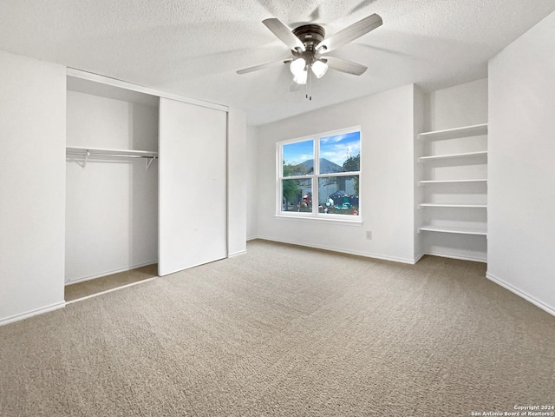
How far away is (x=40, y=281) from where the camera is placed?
2518 millimetres

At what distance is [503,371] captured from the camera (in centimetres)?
157

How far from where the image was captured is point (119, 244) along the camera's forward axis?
3.73 m

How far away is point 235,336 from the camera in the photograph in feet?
6.64

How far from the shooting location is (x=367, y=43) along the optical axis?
2518 mm

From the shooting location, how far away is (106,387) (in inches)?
59.2

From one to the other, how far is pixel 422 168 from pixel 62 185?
465cm

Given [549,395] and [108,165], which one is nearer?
[549,395]

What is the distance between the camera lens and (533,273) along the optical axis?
2.45 meters

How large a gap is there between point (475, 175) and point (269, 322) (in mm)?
3553

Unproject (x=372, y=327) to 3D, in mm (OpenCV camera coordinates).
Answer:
(766, 962, 2105)

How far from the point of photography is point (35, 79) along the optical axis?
8.16 ft

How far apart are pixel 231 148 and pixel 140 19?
7.75ft

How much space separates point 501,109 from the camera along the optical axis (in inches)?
112

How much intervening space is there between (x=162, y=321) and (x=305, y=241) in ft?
10.7

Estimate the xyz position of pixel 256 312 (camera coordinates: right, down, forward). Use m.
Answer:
(-0.20, 0.96, 2.43)

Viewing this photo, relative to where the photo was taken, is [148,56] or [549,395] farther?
[148,56]

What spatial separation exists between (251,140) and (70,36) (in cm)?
376

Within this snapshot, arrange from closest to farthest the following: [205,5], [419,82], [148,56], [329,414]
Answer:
[329,414], [205,5], [148,56], [419,82]

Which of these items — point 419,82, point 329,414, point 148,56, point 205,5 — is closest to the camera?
point 329,414

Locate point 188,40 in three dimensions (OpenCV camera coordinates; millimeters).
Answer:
(-805, -1519, 2363)

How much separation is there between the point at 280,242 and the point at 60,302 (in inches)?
143

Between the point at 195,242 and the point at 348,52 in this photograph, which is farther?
the point at 195,242
